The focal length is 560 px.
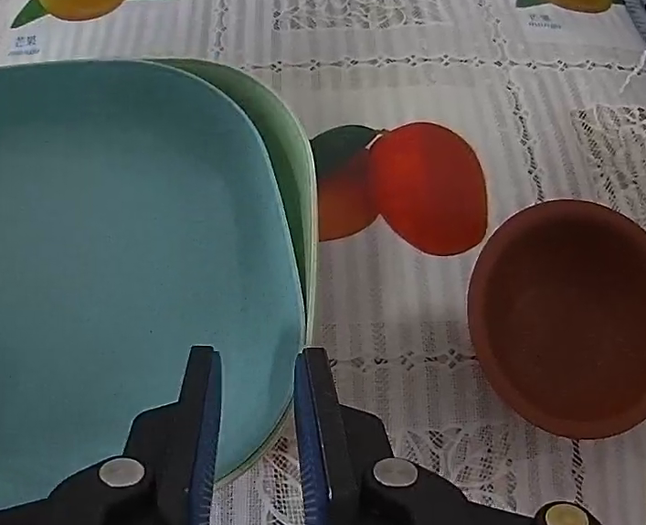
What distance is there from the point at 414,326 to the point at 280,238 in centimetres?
5.7

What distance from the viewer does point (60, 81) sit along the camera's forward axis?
0.524 feet

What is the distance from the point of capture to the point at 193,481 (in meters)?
0.077

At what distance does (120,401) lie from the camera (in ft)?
0.469

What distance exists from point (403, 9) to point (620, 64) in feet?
0.343

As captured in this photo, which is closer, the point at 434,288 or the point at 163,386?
the point at 163,386

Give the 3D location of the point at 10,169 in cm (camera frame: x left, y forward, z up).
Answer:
(9.7, 15.4, 2.8)

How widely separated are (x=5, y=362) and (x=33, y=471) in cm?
3.4

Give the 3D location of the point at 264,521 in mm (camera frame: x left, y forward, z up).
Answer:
(16, 156, -78)

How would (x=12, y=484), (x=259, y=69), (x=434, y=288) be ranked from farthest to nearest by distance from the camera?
(x=259, y=69)
(x=434, y=288)
(x=12, y=484)

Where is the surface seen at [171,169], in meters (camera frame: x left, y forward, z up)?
(0.045, 0.163, 0.028)

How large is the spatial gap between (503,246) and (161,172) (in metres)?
0.103

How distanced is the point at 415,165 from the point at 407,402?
0.084 m

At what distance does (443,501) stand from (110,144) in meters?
0.140

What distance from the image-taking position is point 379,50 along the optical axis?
22.3 centimetres

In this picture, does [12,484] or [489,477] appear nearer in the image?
[12,484]

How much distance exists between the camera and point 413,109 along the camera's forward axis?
0.211 metres

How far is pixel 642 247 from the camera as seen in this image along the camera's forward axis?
15.6 centimetres

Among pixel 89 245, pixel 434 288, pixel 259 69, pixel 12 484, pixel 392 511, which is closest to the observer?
pixel 392 511

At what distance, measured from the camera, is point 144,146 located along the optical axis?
16.3 centimetres

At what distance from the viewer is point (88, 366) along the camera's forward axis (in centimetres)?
14.6

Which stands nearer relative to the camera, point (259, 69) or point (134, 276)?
point (134, 276)

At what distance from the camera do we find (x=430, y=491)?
7.5cm
